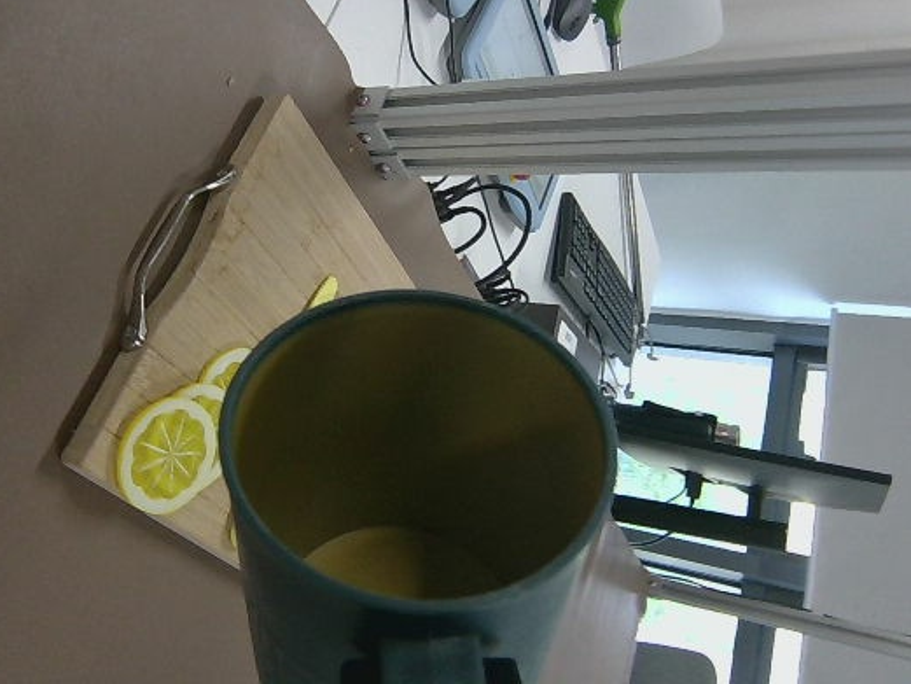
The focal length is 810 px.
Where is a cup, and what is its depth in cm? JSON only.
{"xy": [458, 544], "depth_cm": 21.4}
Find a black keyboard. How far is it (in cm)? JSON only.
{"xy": [586, 272], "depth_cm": 128.5}
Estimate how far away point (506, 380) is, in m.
0.19
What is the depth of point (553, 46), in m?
1.17
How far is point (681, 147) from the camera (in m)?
0.47
